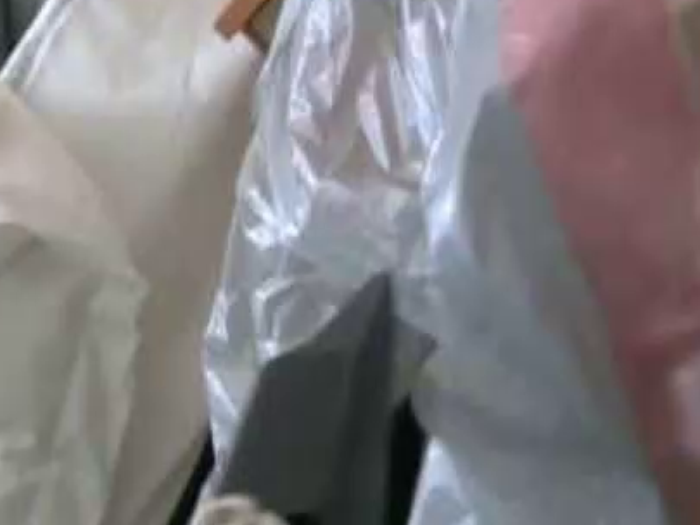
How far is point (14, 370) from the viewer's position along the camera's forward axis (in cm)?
48.7

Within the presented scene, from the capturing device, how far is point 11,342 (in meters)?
0.485

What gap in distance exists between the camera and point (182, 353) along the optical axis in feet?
1.819

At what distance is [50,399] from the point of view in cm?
49.6

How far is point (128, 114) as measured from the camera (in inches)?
22.82

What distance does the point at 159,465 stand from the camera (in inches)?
21.20

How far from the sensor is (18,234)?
465mm

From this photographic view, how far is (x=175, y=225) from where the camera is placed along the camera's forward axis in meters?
0.575
